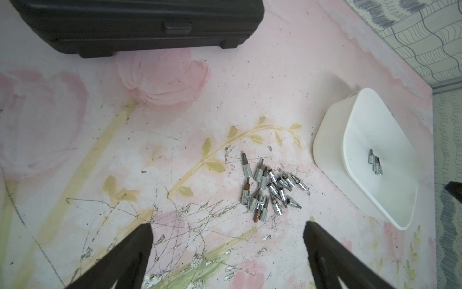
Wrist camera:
Q1. If you swept your gaze across the photo from one side edge to the other, which edge, left or right, should you start from to reach the white storage box at (360, 127) as early as possible?
A: right B: left
A1. A

Q2. Which way should a virtual pan shift the view, left or right, so that the white storage box at (360, 127) drifts toward the centre?
A: left B: right
A2. B

